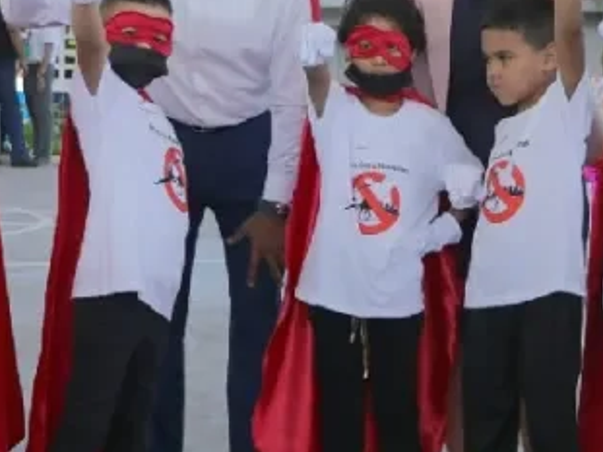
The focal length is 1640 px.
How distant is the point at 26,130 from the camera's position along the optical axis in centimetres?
1800

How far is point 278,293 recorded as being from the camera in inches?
192

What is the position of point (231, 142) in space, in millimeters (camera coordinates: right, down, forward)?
(-204, -243, 4790)

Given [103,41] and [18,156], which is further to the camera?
[18,156]

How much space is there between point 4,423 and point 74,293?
365 mm

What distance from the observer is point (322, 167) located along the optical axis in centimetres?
452

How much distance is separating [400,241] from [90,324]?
85cm

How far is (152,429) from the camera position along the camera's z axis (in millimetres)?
4835

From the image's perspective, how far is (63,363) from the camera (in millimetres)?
4273

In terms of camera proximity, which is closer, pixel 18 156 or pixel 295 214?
pixel 295 214

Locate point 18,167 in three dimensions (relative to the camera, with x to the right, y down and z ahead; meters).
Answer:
(-2.96, -0.61, 17.24)

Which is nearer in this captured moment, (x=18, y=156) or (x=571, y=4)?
(x=571, y=4)

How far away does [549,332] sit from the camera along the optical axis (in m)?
4.23

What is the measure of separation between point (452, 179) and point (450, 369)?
579 mm

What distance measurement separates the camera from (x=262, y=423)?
4616 mm

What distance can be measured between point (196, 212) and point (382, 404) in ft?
2.78

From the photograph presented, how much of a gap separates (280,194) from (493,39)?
813 mm

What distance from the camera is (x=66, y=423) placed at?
418 centimetres

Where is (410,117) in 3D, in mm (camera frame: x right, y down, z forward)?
(294, -294, 4444)

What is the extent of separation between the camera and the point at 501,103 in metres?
4.41

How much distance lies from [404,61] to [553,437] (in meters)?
1.07
